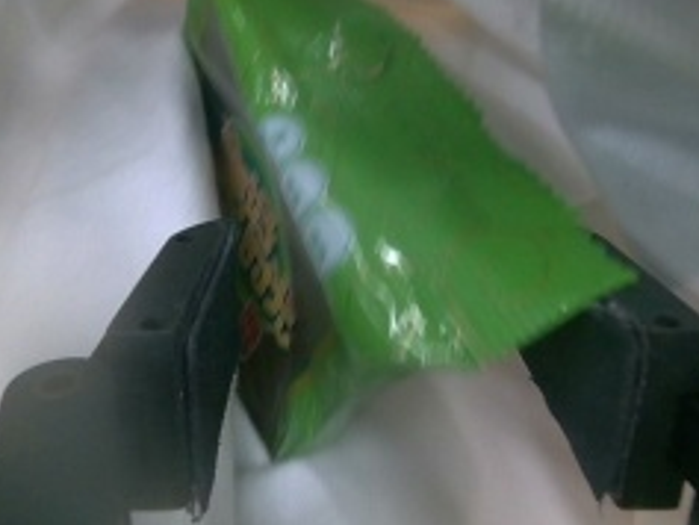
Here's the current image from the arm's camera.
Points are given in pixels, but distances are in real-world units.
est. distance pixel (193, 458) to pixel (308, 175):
3.6 centimeters
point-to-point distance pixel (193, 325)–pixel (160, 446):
1.4 centimeters
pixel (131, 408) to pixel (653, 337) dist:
5.8 centimeters
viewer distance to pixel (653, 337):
7.1 centimeters
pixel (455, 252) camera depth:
7.0 centimeters
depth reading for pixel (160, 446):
7.4 centimeters
